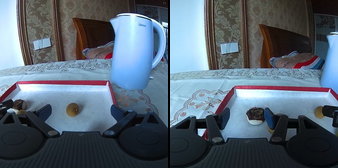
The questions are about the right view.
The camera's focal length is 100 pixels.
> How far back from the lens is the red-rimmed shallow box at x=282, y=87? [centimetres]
28.8 centimetres
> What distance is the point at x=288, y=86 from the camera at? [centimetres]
28.8 centimetres
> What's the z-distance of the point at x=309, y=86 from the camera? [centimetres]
36.2 centimetres
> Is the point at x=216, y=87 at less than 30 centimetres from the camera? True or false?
False
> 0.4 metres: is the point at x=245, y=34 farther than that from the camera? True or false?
True
